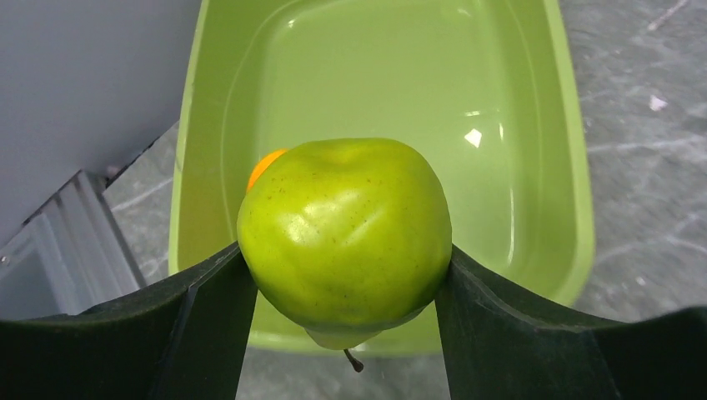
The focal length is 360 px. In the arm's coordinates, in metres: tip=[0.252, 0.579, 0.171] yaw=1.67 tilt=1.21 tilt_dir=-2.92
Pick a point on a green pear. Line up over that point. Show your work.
Green pear: pixel (346, 233)
Where the gripper would land: (346, 243)
Offset right in the image ≈ 0.018 m
Offset up in the image ≈ -0.007 m, after correcting for the viewing angle (in raw pixels, the point is above the landing spot)
Image right, in the arm's axes = (cos(yaw), sin(yaw)) = (cos(1.67), sin(1.67)) = (-0.099, 0.995)
Image up, in the arm's axes = (-sin(yaw), cos(yaw)) = (-0.995, -0.099)
Move = offset right × image right + offset up × image up = 0.018 × (-0.099, 0.995) + (-0.007) × (-0.995, -0.099) = (0.005, 0.019) m
Target = tip + move = (0.252, 0.579) + (0.005, 0.019) = (0.257, 0.598) m
Length of the move = √(0.005² + 0.019²) = 0.01965 m
Lined up already (within 0.02 m)? 0.01965 < 0.02, so yes
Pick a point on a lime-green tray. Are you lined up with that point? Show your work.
Lime-green tray: pixel (534, 125)
Where the gripper would land: (346, 243)
Offset right in the image ≈ 0.098 m
Offset up in the image ≈ 0.101 m
Image right, in the arm's axes = (cos(yaw), sin(yaw)) = (cos(1.67), sin(1.67)) = (-0.099, 0.995)
Image up, in the arm's axes = (-sin(yaw), cos(yaw)) = (-0.995, -0.099)
Move = offset right × image right + offset up × image up = 0.098 × (-0.099, 0.995) + 0.101 × (-0.995, -0.099) = (-0.110, 0.088) m
Target = tip + move = (0.252, 0.579) + (-0.110, 0.088) = (0.142, 0.667) m
Length of the move = √((-0.110)² + 0.088²) = 0.141 m
Lined up (within 0.02 m)? 0.141 ≥ 0.02, so no
